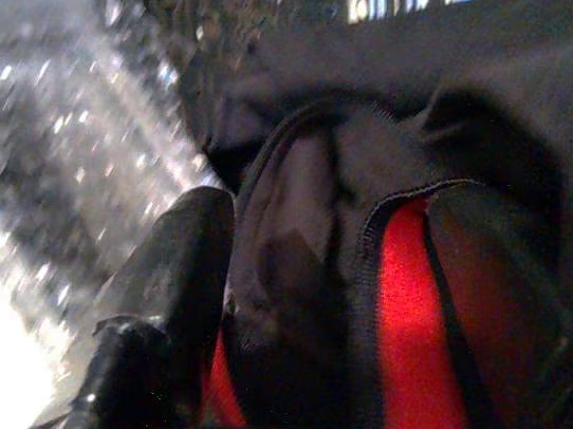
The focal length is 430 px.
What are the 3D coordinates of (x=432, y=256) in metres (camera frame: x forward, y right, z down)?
(0.103, 0.035, 0.010)

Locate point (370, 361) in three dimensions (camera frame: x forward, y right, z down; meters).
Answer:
(0.097, 0.019, 0.033)

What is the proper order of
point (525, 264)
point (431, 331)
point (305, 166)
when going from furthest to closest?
point (305, 166), point (431, 331), point (525, 264)

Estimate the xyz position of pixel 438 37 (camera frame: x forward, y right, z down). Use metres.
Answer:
(0.115, 0.041, -0.048)

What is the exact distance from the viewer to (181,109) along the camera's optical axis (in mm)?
179

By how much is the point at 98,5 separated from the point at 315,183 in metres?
0.119

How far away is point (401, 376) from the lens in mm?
94

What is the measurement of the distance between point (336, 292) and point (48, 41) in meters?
0.133

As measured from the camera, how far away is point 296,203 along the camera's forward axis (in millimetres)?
128

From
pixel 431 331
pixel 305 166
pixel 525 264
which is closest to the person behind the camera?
pixel 525 264

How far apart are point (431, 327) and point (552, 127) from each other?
49 millimetres

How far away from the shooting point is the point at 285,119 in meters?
0.144

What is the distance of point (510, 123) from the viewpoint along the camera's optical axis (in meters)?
0.075

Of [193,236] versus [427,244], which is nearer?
[193,236]

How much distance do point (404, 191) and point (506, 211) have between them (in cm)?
3.3

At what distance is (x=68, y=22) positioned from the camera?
156mm

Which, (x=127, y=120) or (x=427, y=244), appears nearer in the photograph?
(x=427, y=244)

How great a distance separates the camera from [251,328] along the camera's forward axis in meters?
0.111

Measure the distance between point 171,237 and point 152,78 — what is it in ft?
0.420

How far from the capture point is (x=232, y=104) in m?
0.159

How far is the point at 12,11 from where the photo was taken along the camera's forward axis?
0.141 m

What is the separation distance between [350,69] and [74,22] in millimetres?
108

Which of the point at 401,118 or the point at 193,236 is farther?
the point at 401,118
